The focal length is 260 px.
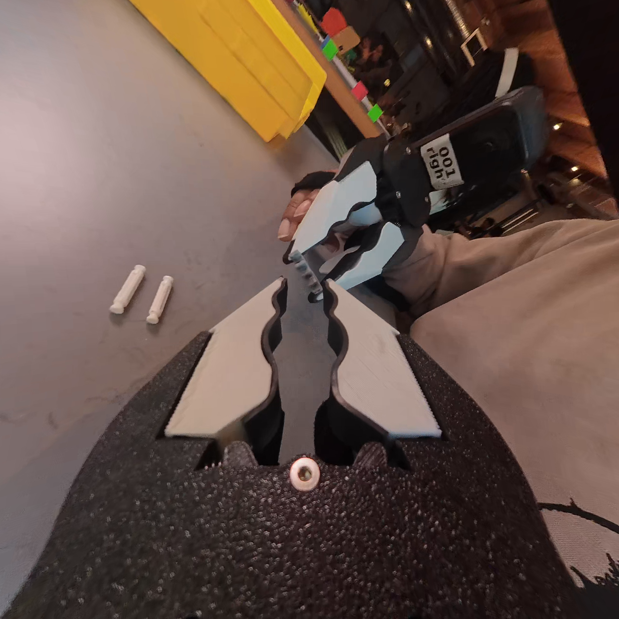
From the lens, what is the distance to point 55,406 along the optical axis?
0.106 m

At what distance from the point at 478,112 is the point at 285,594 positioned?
247 mm

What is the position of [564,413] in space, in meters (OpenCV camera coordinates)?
(0.204, 0.083, 0.207)

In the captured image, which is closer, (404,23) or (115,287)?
(115,287)

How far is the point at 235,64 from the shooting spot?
13.18 inches

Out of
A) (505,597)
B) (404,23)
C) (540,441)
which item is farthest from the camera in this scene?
(404,23)

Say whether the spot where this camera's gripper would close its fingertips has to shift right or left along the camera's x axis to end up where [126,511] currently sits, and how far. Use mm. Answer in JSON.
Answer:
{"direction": "left", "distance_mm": 35}

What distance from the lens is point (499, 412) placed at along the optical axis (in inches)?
9.30

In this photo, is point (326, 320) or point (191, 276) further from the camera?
point (326, 320)

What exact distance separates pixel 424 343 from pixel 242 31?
0.437 m

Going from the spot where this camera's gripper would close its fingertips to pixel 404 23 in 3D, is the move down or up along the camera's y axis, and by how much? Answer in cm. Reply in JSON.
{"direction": "up", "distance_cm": 473.4}

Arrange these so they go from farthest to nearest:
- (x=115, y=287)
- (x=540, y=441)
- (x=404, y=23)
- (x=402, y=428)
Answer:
1. (x=404, y=23)
2. (x=540, y=441)
3. (x=115, y=287)
4. (x=402, y=428)

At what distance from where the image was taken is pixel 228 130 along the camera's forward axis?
1.085ft

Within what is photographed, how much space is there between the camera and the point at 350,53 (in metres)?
3.146

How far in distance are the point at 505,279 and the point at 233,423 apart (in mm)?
370

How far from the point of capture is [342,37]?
2.372 metres

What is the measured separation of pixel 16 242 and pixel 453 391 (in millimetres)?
195

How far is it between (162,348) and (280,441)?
3.64 inches

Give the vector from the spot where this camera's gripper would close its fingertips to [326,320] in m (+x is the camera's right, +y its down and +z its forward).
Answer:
(0.018, 0.026, 0.123)

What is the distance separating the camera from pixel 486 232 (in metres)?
4.545

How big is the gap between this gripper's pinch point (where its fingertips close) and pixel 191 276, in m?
0.089

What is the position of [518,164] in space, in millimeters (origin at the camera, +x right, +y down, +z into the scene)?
(135, -93, 168)

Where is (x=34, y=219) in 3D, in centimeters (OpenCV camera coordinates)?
(-14.1, -4.6, 13.3)

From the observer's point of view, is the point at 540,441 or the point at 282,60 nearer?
the point at 540,441

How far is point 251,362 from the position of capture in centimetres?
8.3

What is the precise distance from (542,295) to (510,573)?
1.074 feet

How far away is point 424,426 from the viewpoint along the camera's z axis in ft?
0.213
